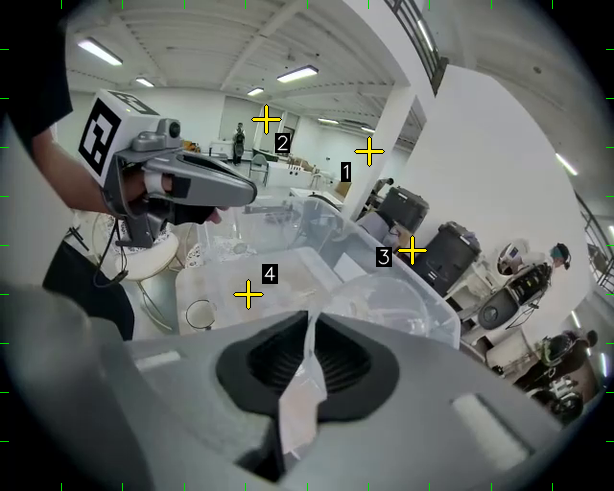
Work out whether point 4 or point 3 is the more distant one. point 3
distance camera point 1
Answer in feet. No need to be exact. 5 feet
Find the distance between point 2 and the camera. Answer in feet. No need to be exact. 15 feet
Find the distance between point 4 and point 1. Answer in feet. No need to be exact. 7 feet
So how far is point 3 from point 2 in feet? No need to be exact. 21 feet
